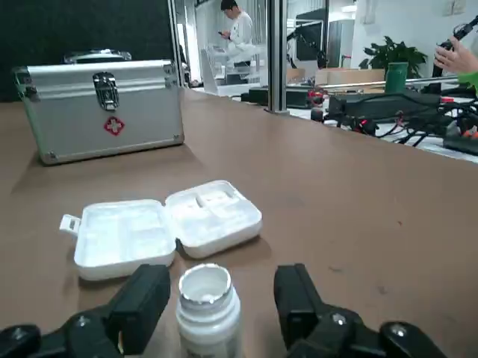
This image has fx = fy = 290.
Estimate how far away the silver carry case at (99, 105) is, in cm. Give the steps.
Real span ≈ 15.4 cm
Endpoints: (96, 63), (103, 155)
Apparent span = √((103 - 96)² + (155 - 63)²) = 92 px
Depth = focal length · real span / apparent span = 290 · 15.4 / 92 = 48.5 cm
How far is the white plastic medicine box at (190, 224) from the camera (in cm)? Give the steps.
Real span ≈ 15.3 cm
Endpoints: (76, 246), (259, 211)
Apparent span = √((259 - 76)² + (246 - 211)²) = 186 px
Depth = focal length · real span / apparent span = 290 · 15.3 / 186 = 23.9 cm
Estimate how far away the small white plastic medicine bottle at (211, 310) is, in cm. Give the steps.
Real span ≈ 3.1 cm
Endpoints: (176, 310), (240, 310)
Apparent span = 240 - 176 = 64 px
Depth = focal length · real span / apparent span = 290 · 3.1 / 64 = 14.0 cm
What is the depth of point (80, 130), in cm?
48.6
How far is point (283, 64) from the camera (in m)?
0.796
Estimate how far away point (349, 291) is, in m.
0.202
